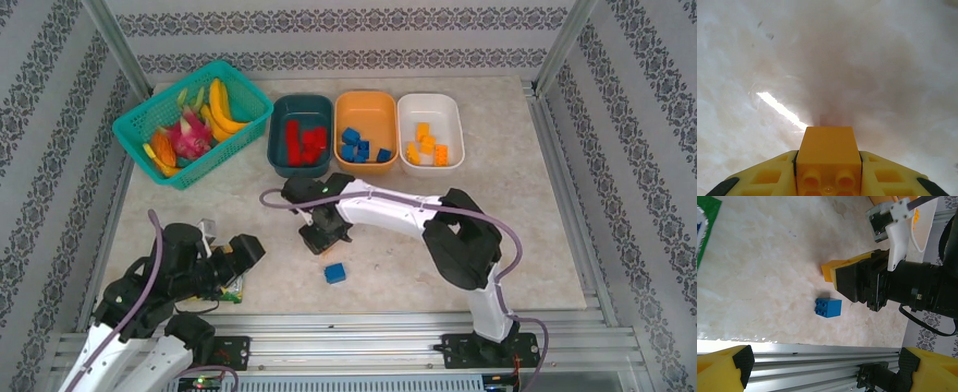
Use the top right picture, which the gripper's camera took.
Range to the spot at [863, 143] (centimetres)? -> Looks like 12.9 centimetres.
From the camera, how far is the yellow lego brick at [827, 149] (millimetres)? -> It's roughly 84 millimetres from the lens.
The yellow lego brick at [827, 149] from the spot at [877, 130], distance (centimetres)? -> It comes to 5.7 centimetres.
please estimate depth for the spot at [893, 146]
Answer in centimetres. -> Its depth is about 12.9 centimetres.
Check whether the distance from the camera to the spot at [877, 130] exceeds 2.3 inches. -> Yes
